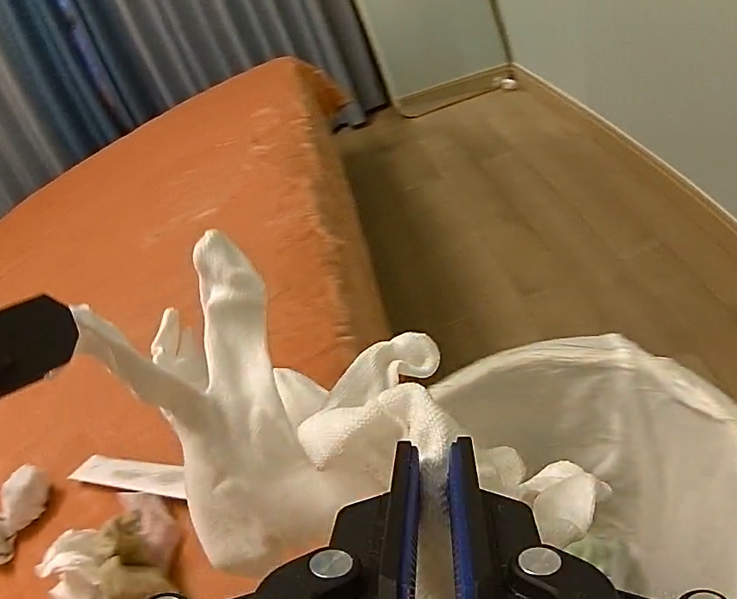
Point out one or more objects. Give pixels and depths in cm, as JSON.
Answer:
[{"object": "white plastic trash bag", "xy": [675, 438], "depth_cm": 32.4}]

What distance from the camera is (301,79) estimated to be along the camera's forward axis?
4.212ft

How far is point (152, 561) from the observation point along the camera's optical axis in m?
0.352

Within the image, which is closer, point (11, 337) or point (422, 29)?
point (11, 337)

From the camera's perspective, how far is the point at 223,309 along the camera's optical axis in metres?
0.169

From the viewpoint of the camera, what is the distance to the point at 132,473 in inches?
17.41

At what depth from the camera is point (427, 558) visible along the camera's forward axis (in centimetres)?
12.3

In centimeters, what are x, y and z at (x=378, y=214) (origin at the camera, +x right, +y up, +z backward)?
(2.8, 24.7, -155.0)

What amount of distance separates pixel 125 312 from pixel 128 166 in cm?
65.4

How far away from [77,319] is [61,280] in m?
0.894

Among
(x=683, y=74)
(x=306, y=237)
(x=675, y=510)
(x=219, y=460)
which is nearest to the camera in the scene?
(x=219, y=460)

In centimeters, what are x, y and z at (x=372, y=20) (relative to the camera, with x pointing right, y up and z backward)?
(-1.0, 105.4, -183.9)

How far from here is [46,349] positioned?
0.114 meters

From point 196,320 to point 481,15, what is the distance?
1816 mm

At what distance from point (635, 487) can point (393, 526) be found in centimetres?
37.9

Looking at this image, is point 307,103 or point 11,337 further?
point 307,103

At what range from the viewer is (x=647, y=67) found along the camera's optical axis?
3.502ft

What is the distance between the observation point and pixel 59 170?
1.915 m
